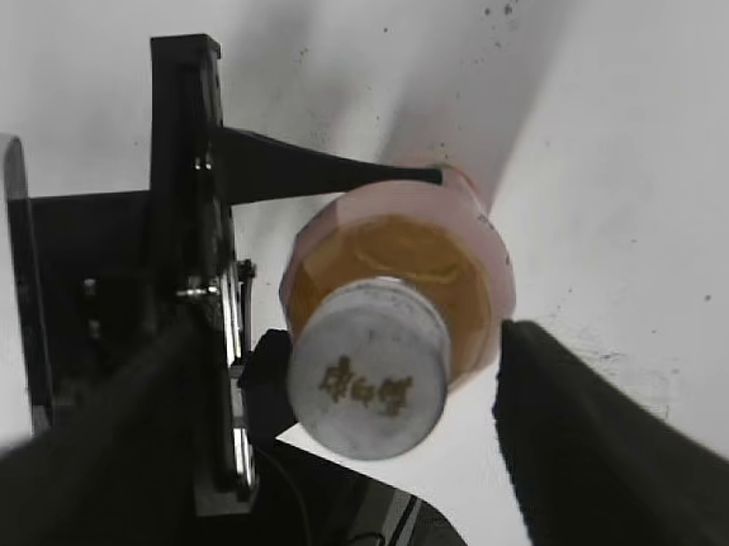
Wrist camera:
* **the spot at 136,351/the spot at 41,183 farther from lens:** the spot at 41,183
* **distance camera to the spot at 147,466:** 3.7 inches
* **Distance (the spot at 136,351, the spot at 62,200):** 2.0 inches
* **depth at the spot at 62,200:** 7.4 inches
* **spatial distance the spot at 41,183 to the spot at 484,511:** 12.3 inches
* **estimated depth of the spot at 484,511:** 14.3 inches
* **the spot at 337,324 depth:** 4.5 inches
